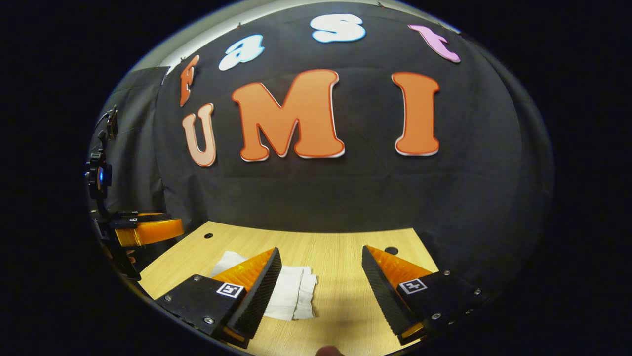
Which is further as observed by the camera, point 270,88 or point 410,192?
point 410,192

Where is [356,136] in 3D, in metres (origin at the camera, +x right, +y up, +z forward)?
(0.117, 0.153, 0.444)

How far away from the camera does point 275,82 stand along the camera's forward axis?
405 mm

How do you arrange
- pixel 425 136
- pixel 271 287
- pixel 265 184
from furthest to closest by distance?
pixel 265 184 > pixel 425 136 > pixel 271 287

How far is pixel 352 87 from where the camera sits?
383mm

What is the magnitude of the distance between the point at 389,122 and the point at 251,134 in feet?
1.47

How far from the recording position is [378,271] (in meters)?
0.09

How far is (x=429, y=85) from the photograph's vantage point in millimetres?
319

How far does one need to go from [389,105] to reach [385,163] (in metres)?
0.21

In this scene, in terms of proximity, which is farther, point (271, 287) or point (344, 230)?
point (344, 230)

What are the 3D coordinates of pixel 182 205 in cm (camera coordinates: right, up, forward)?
(-75.0, -15.1, 63.2)

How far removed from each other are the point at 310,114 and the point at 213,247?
0.69m

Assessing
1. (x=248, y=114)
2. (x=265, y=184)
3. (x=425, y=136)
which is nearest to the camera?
(x=425, y=136)

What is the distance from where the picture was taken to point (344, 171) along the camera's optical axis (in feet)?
1.63

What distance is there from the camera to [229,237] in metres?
0.59

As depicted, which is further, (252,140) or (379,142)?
(252,140)

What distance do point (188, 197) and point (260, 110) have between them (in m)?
0.68

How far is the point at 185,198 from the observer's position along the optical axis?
0.65 metres

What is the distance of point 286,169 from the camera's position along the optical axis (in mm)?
524

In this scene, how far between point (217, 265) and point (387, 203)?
26.07 inches

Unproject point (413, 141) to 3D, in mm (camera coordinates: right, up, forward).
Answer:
(303, 143, 414)

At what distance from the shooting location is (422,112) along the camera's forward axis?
36.7cm

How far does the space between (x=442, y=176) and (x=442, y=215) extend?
0.707 feet
